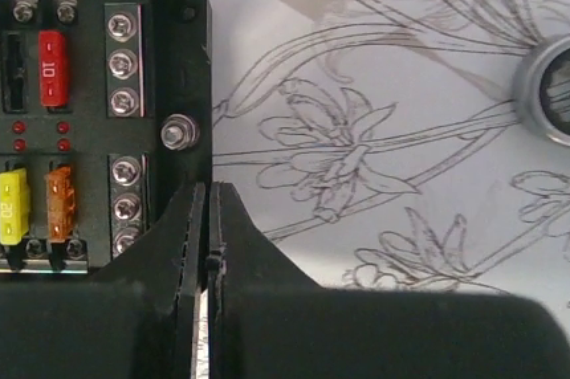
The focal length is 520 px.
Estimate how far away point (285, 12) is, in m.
0.160
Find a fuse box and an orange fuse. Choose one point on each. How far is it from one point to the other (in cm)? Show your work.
Fuse box: pixel (65, 82), depth ≈ 14.9 cm
Orange fuse: pixel (58, 179), depth ≈ 14.8 cm
Difference across the image ≈ 2.8 cm
Depth difference = 14.9 − 14.8 = 0.1 cm
Total distance = √(difference across the image² + depth difference²) = √(2.8² + 0.1²) = 2.8 cm
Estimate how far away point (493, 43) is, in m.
0.154
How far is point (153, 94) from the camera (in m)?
0.147
